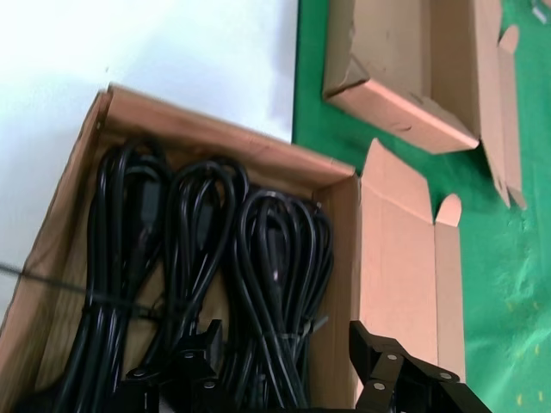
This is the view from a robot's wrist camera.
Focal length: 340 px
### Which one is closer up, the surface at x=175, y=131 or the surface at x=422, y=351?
The surface at x=175, y=131.

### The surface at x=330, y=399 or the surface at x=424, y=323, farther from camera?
The surface at x=424, y=323.

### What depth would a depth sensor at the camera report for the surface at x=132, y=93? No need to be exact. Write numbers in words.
Seven inches.

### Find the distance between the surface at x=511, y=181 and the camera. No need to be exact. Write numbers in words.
Nineteen inches.

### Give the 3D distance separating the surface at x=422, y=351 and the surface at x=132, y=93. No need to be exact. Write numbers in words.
Thirteen inches.

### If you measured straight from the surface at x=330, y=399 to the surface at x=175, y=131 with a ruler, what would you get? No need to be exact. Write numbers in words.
Nine inches.

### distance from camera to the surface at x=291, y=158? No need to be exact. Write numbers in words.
Nine inches.

